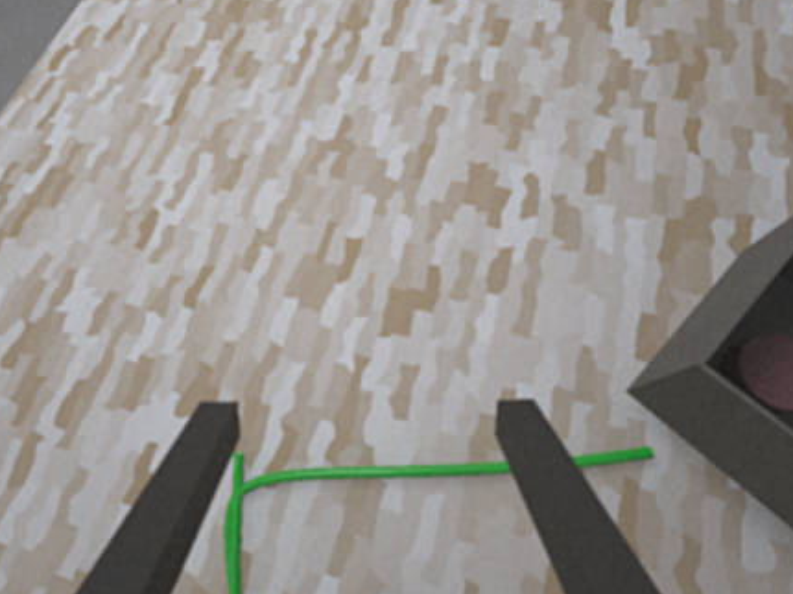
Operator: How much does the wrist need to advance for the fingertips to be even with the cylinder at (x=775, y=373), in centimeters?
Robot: 9.2 cm
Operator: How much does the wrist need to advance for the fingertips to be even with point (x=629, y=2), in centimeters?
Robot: 29.0 cm
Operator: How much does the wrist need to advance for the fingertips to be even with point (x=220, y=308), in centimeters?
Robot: 18.1 cm
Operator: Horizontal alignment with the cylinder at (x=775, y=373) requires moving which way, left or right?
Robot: Right
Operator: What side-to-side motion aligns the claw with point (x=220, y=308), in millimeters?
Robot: Left 101 mm
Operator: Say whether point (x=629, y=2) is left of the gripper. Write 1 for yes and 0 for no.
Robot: 0
